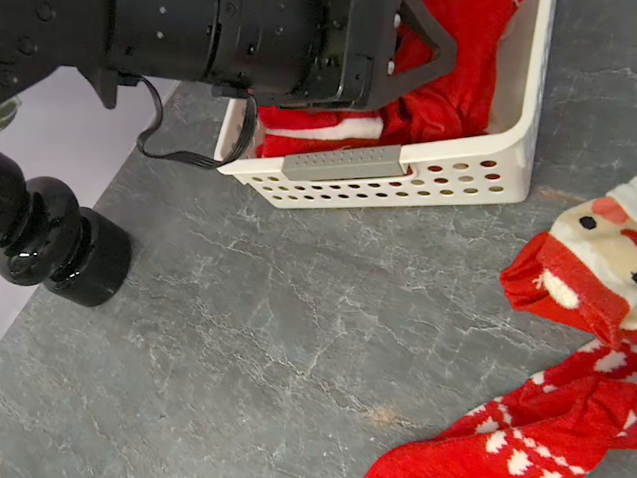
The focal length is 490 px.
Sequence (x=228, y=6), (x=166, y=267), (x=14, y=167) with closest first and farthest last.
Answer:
1. (x=228, y=6)
2. (x=14, y=167)
3. (x=166, y=267)

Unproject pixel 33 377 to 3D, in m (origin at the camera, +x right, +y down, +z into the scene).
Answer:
(-0.319, 0.143, 0.489)

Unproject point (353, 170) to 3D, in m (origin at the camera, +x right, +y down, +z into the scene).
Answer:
(0.018, -0.037, 0.319)

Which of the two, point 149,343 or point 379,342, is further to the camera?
point 149,343

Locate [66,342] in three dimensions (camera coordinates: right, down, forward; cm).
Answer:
(-27.5, 10.4, 48.7)

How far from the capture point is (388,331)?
349 mm

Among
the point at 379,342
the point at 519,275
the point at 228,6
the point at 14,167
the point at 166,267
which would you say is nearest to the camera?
the point at 228,6

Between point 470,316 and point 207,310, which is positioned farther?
point 207,310

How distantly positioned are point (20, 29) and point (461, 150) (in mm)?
220

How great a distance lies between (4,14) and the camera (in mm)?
160

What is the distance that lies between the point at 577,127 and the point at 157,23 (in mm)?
278

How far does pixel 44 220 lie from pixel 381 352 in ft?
1.03

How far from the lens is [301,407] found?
1.144ft

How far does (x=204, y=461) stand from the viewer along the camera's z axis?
361 millimetres

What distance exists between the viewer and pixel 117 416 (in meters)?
0.41

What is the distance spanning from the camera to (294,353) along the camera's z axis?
14.57 inches

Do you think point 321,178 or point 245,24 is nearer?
point 245,24

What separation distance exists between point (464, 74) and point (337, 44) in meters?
0.12

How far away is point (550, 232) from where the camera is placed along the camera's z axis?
0.31 m

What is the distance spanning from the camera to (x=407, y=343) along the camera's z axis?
34.1cm

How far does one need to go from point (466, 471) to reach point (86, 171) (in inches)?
20.01

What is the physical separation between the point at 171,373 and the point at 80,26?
0.30m

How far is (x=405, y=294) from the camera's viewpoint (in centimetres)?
35.6
